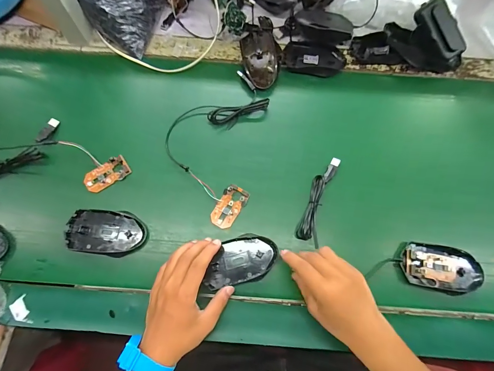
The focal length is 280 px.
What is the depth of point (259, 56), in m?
0.467
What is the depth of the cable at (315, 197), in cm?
42.7
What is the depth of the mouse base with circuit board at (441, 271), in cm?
40.2
